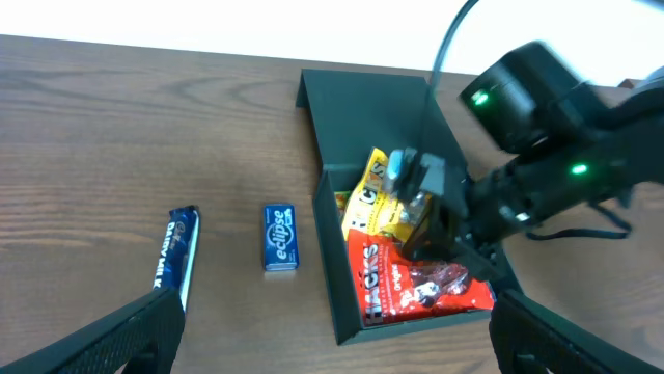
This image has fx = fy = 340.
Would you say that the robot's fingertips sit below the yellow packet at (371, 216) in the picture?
yes
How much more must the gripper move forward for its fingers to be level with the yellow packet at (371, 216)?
10.7 inches
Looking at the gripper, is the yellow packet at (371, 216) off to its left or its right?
right
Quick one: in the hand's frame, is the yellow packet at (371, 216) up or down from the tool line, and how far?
down: 5.2 inches
